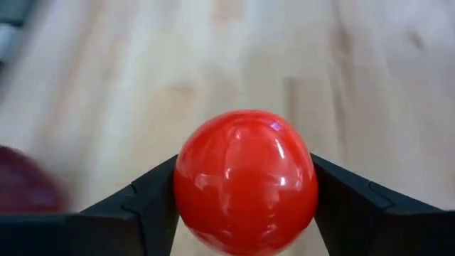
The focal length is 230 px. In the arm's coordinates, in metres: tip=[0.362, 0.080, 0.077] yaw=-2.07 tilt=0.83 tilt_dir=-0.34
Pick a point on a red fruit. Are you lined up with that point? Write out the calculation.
Red fruit: at (245, 183)
Where the gripper would land, going straight down: (248, 166)
Gap right in the image ≈ 0.001 m
Gap up in the image ≈ -0.015 m
Image right, in the arm's axes = (cos(yaw), sin(yaw)) = (cos(-2.07), sin(-2.07)) = (-0.479, -0.878)
Image up, in the arm's axes = (-sin(yaw), cos(yaw)) = (0.878, -0.479)
Move = gap right * image right + gap up * image up = 0.001 * (-0.479, -0.878) + (-0.015) * (0.878, -0.479) = (-0.014, 0.006) m
Target = tip + move = (0.362, 0.080) + (-0.014, 0.006) = (0.348, 0.086) m
Length of the move = sqrt((-0.014)^2 + 0.006^2) = 0.015 m
Lined up (within 0.02 m)? 0.015 < 0.02, so yes
